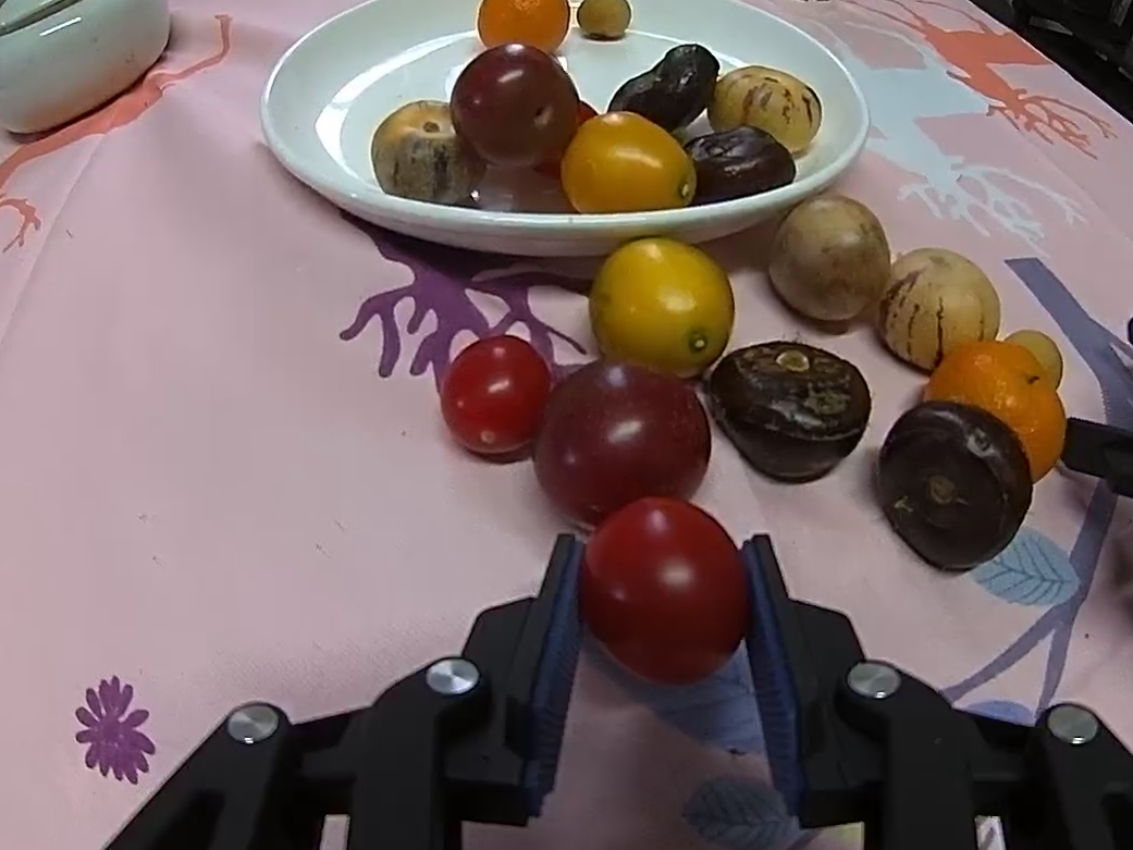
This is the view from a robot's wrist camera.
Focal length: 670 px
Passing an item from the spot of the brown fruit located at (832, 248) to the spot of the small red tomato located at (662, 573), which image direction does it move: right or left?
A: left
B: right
A
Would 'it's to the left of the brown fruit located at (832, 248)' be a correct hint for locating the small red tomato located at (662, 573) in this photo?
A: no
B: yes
B
